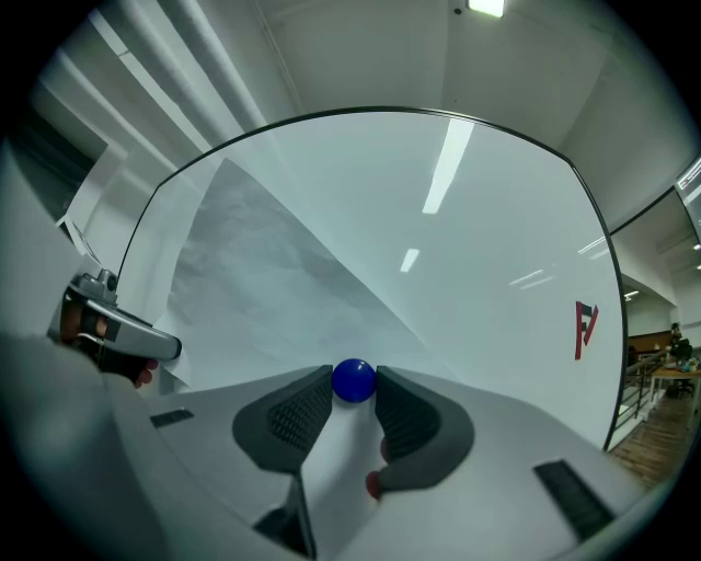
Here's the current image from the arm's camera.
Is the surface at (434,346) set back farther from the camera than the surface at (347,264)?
No.
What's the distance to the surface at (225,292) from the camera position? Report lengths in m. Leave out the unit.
0.141
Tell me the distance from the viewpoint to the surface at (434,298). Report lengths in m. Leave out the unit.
0.112
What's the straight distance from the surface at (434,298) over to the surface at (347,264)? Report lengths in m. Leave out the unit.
0.070
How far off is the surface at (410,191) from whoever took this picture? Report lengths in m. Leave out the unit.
0.140
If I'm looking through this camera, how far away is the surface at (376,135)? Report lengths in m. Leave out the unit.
0.174
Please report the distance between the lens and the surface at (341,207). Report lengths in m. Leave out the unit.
0.145
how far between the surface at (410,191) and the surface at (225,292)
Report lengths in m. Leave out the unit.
0.205
